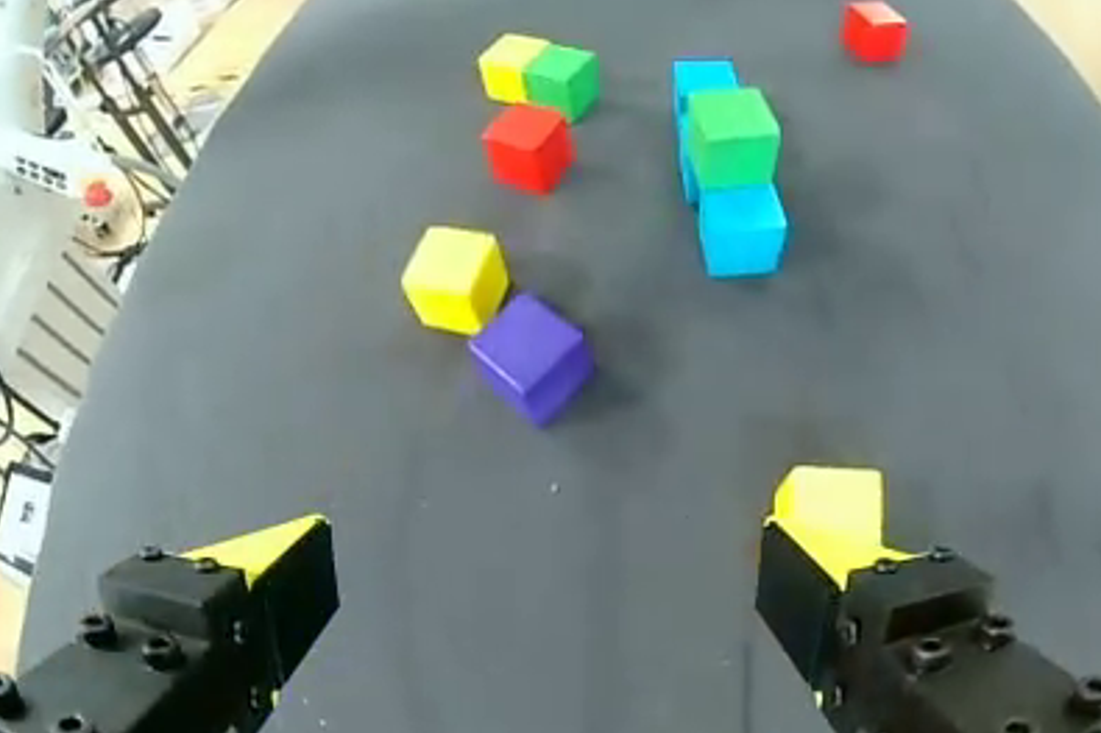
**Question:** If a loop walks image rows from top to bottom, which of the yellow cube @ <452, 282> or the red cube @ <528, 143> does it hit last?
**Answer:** The yellow cube.

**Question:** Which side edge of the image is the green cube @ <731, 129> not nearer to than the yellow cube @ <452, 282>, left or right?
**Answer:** Left.

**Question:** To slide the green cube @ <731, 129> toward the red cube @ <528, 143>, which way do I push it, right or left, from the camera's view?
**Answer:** Left.

